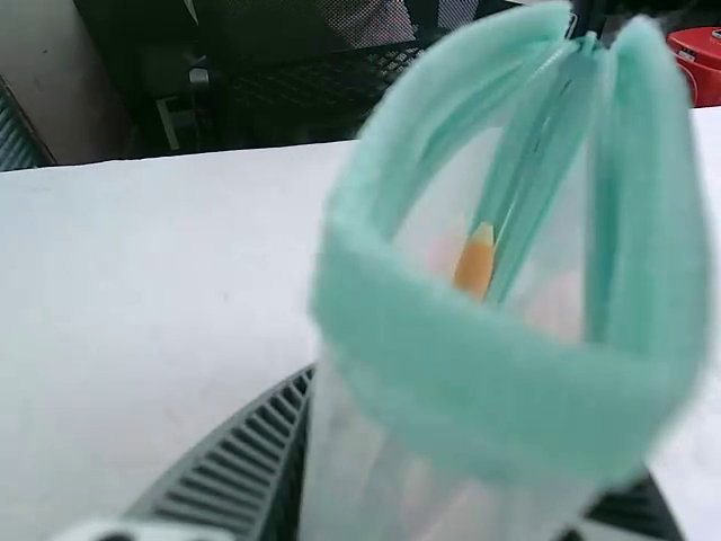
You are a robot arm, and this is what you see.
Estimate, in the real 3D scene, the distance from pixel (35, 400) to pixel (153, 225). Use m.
It comes to 0.157 m.

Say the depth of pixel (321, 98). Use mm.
703 mm, roughly.

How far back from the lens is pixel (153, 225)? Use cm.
Roughly 39.6 cm.

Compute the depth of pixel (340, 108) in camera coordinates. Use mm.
Estimated at 720 mm.

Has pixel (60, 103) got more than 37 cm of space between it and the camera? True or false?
true

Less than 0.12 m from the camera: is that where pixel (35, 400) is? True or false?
false

